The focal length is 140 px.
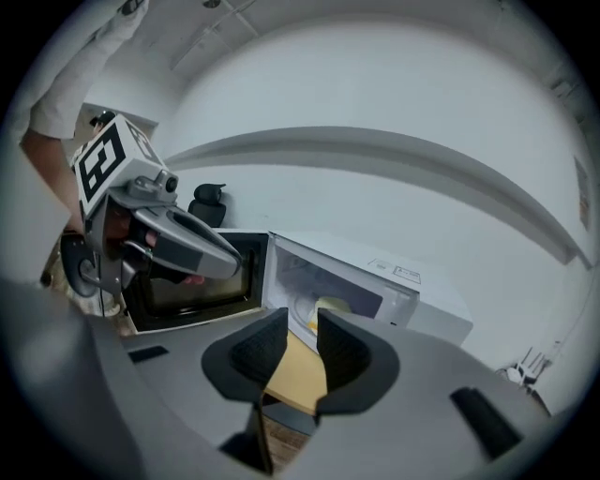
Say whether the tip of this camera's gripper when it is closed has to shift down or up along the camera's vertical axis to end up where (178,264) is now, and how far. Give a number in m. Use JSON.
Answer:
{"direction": "up", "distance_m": 0.032}

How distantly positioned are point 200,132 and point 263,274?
5.234 feet

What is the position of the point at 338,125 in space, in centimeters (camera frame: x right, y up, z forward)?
(17.7, 55.1, 56.3)

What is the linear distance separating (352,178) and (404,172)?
282 millimetres

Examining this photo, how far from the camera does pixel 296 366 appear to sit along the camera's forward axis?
0.860 feet

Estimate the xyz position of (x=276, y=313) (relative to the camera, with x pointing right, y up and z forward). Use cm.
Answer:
(-1.9, -5.4, 9.5)

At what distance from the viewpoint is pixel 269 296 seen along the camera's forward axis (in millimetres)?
417

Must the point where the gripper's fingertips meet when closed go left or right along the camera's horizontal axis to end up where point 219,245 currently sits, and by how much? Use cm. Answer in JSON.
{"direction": "left", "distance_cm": 8.2}

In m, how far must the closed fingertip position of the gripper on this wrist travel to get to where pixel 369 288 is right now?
0.16

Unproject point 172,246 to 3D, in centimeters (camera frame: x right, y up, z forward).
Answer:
(-10.2, -0.5, 8.8)

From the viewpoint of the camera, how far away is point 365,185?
697mm

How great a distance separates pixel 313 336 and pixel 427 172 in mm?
904

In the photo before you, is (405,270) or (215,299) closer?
(405,270)

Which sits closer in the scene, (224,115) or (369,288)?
(369,288)

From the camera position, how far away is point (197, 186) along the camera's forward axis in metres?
1.28

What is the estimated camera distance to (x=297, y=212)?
2.801 ft

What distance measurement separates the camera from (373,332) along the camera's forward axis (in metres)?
0.07

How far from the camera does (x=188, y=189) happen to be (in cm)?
136.3

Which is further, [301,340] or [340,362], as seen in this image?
[301,340]

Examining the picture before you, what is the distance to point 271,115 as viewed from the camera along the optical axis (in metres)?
0.70

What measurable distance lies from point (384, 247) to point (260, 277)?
62.8cm

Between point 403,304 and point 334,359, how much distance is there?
155mm

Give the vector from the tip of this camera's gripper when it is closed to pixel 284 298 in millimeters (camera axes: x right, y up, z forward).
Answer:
(-51, -141, 332)

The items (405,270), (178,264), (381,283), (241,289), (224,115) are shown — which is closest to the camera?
(178,264)

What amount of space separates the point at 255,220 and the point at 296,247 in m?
0.75

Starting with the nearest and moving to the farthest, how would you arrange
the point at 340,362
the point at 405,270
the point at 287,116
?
1. the point at 340,362
2. the point at 405,270
3. the point at 287,116

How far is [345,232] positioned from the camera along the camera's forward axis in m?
0.75
